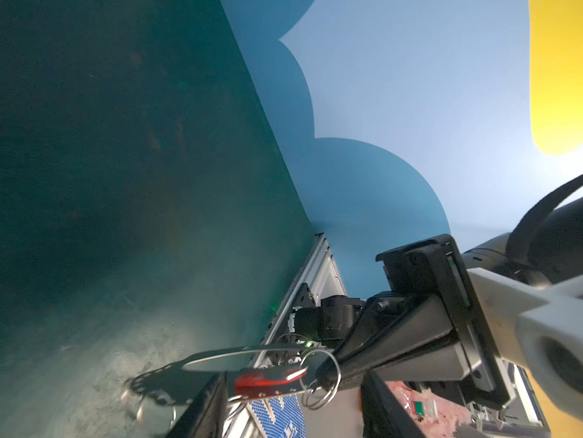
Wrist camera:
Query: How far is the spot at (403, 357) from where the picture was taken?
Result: 135 millimetres from the camera.
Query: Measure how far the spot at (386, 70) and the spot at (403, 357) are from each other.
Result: They're about 559 millimetres apart.
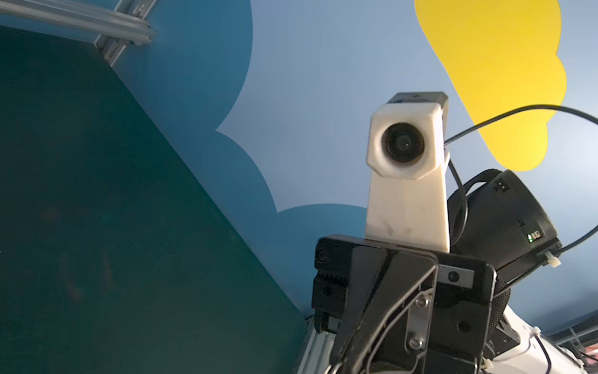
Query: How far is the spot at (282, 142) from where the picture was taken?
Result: 675 millimetres from the camera.
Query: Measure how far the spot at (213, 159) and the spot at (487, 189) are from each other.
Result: They're about 577 millimetres apart.
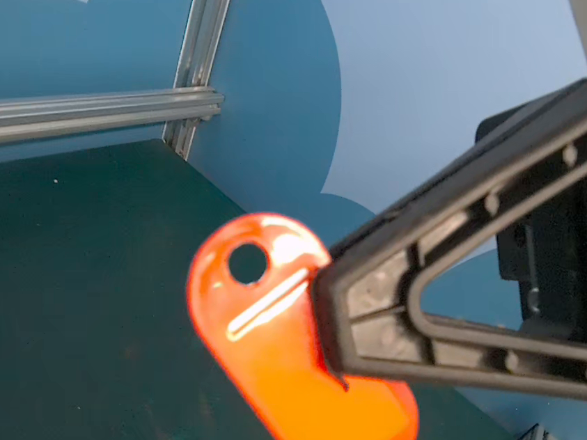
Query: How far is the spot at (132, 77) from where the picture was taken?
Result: 696 millimetres from the camera.
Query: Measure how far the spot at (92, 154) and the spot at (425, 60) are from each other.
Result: They're about 457 millimetres apart.
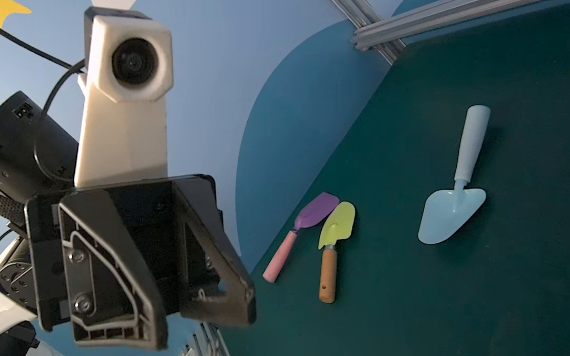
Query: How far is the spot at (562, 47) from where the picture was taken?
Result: 559 millimetres from the camera.
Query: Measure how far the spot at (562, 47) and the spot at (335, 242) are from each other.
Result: They're about 382 millimetres apart.
